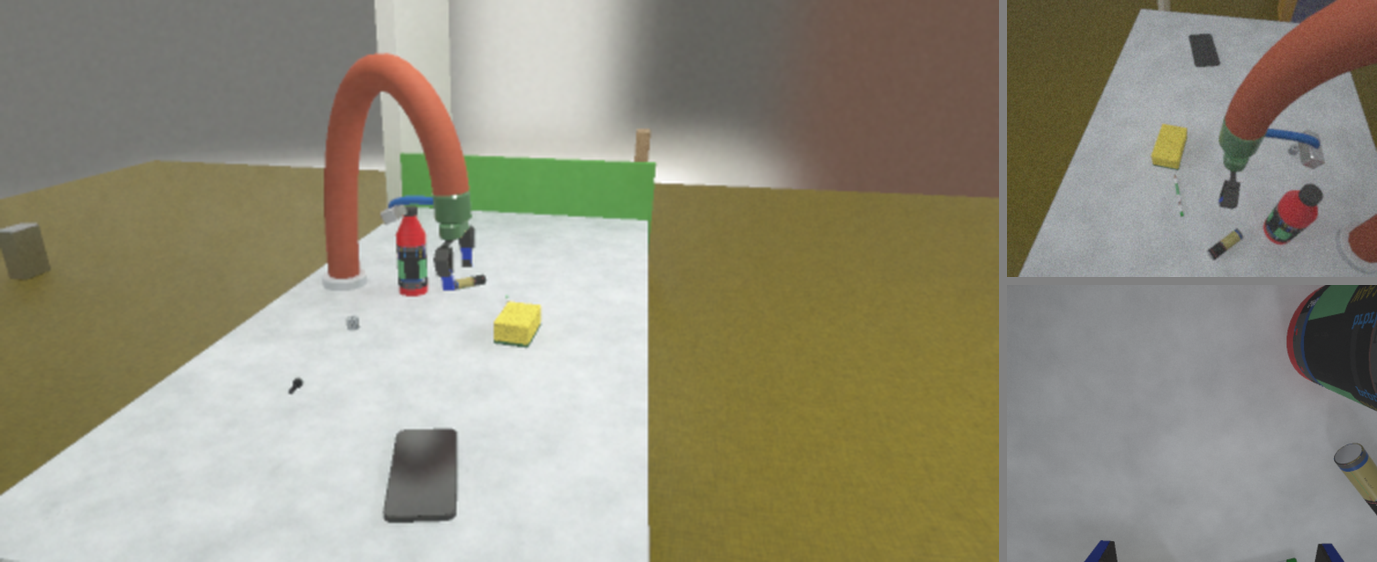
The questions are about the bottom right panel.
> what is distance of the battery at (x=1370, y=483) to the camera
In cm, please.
Maybe 15.1 centimetres.
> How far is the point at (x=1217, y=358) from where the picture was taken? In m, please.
That's 0.158 metres.
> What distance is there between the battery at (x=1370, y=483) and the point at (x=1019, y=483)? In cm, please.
Somewhere around 26.1 centimetres.
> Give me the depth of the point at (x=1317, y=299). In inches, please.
The camera is 4.5 inches from the point at (x=1317, y=299).
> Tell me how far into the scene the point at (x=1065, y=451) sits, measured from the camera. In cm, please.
I'd say 19.2 centimetres.
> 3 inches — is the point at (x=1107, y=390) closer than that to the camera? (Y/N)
N.
